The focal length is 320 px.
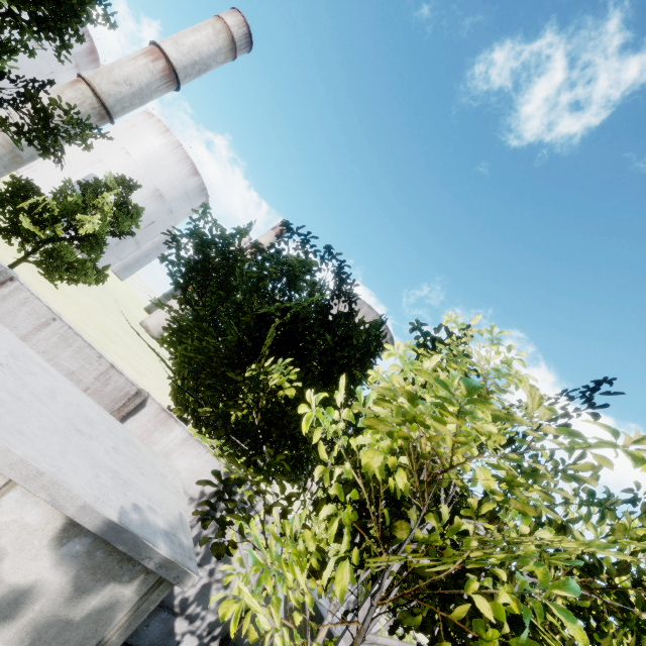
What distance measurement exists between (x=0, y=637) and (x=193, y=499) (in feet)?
14.8

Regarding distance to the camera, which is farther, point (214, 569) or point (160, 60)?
point (160, 60)

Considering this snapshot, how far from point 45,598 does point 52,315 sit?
4.31m

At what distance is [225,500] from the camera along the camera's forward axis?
398 centimetres

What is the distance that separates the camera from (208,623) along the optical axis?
24.5 ft

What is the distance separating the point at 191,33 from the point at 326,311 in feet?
196

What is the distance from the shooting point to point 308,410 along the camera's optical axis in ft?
6.97

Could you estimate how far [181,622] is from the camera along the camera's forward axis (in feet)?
23.5

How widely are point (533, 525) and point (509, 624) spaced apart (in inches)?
42.6

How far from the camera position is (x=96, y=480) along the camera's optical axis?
3186mm

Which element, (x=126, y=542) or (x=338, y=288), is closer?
(x=126, y=542)

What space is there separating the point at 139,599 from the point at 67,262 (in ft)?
46.4

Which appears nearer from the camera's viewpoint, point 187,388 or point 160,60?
point 187,388

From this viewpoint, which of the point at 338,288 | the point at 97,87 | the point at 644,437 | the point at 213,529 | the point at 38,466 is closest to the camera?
the point at 644,437

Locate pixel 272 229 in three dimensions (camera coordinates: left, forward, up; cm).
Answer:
(1176, 7450, 2154)

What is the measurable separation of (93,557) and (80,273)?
13.3m

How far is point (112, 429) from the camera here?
4.45 meters

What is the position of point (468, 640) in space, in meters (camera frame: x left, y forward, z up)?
(-1.16, 2.58, -2.53)

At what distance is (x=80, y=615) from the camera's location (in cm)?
297

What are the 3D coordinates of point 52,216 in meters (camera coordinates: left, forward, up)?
(10.09, 12.07, 3.98)

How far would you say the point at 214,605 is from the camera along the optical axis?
749 cm

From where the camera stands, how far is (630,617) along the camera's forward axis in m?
2.49

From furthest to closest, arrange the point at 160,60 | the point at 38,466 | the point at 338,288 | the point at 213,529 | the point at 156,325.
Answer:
the point at 156,325
the point at 160,60
the point at 338,288
the point at 213,529
the point at 38,466
